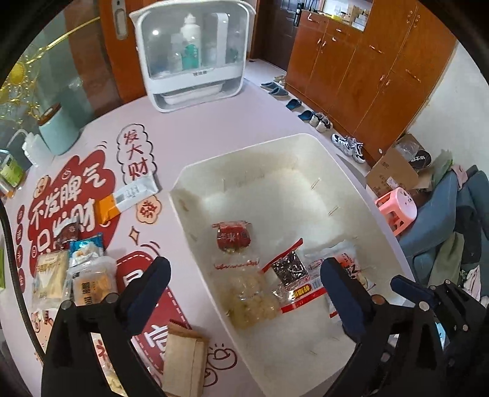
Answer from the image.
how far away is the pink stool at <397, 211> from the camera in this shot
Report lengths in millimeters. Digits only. 923
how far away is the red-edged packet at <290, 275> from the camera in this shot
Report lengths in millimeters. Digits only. 239
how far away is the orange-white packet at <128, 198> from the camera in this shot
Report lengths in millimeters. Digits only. 278
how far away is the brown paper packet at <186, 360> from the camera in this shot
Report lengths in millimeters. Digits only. 182
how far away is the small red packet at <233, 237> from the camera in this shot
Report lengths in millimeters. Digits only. 252
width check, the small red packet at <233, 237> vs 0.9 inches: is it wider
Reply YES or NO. YES
